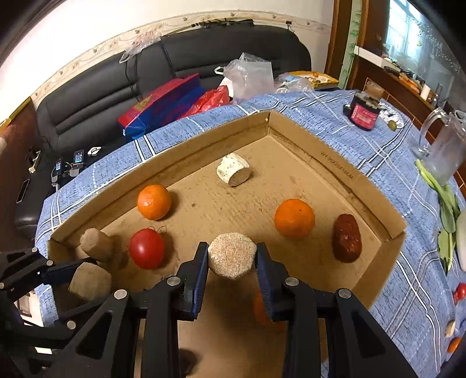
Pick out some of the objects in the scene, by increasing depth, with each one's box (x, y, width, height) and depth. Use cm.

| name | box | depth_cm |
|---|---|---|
| red tomato | [129, 228, 35, 42] | 11.9 |
| dried red date | [332, 214, 30, 49] | 11.9 |
| white radish | [217, 153, 34, 34] | 15.4 |
| cardboard box | [49, 112, 356, 266] | 19.3 |
| white plastic bag | [223, 52, 51, 51] | 52.0 |
| cardboard box | [117, 74, 88, 65] | 52.7 |
| white plastic bag | [274, 73, 40, 20] | 70.6 |

